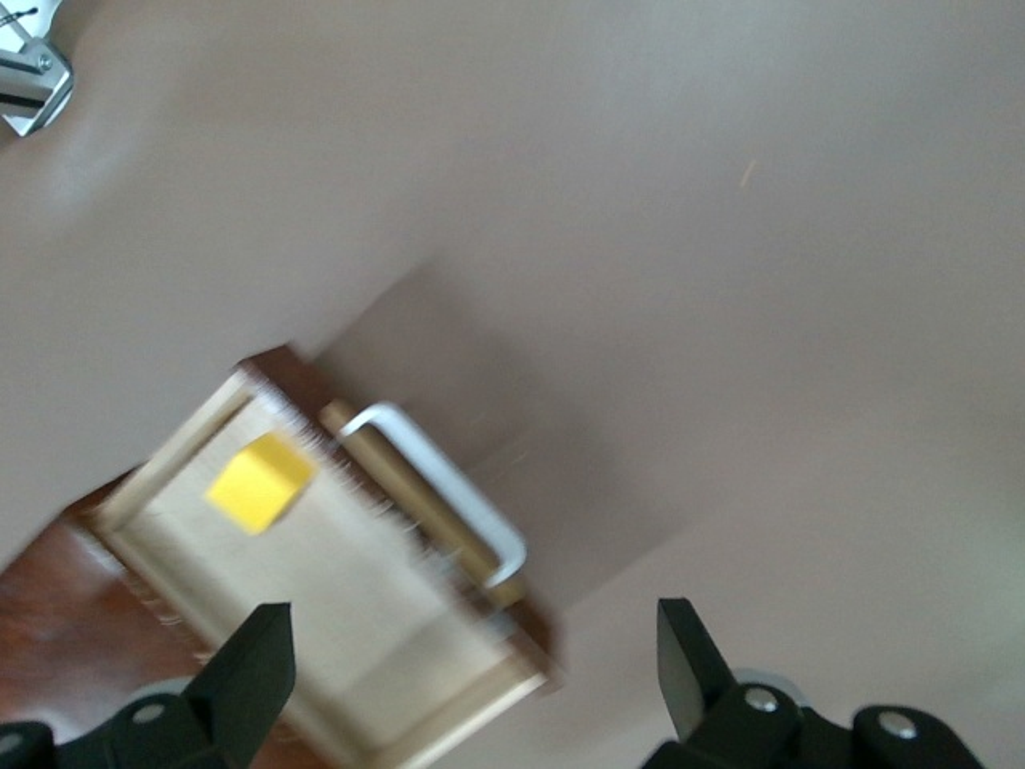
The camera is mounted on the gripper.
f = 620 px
Is the yellow block seen at (265, 476) more than 1.6 inches in width? -> Yes.
How far does the camera sit from the handle seen at (410, 441)? -> 18.4 inches or so.
Calculate the distance from the handle seen at (410, 441) to the yellow block seen at (265, 476). -> The distance is about 4.2 inches.
Depth reading at the yellow block seen at (265, 476)? -> Around 17.4 inches.
